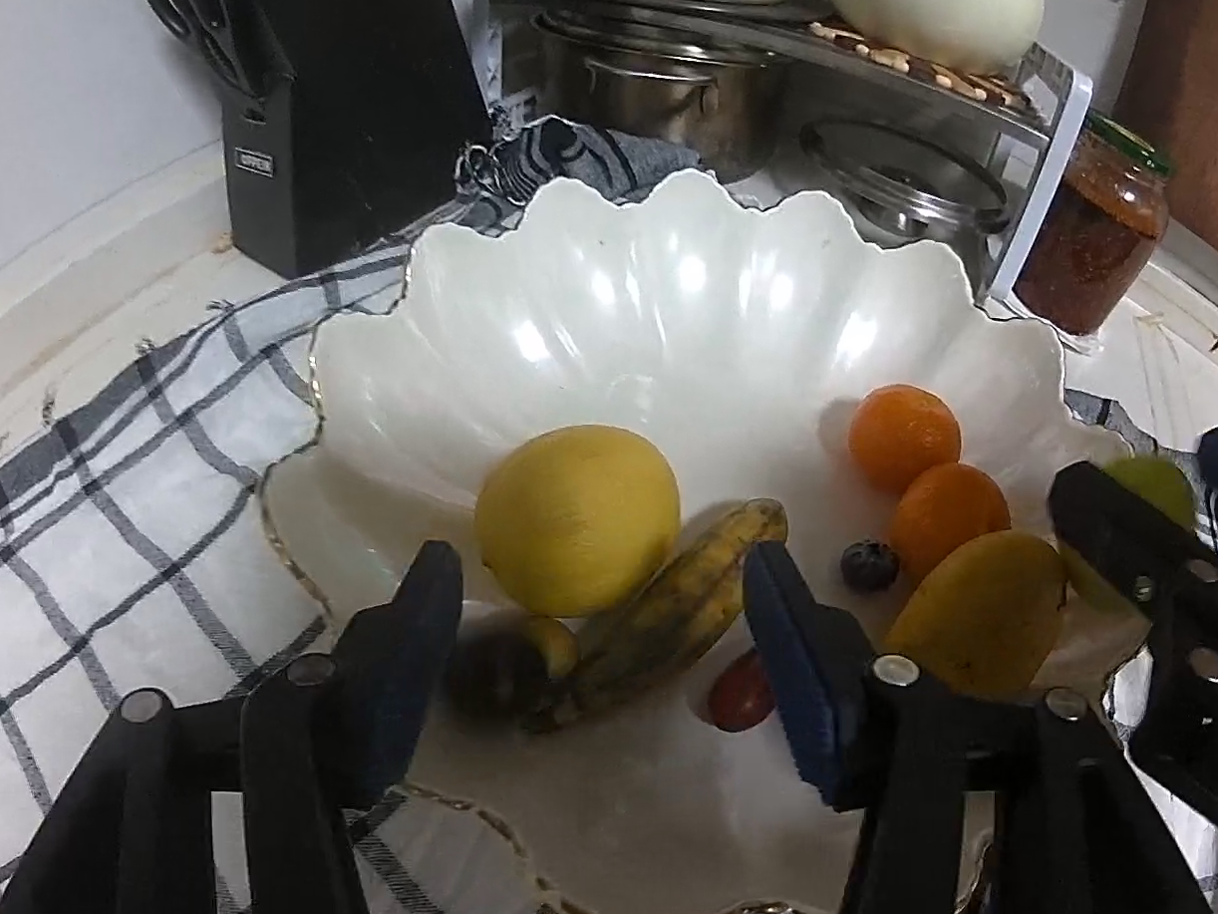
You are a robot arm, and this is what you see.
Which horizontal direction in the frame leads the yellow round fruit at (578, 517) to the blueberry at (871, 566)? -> right
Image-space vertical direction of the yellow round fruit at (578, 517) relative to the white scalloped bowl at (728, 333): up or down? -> down
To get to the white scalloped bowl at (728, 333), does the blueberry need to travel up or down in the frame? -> up
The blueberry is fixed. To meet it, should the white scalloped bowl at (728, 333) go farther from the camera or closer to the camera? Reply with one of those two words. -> closer
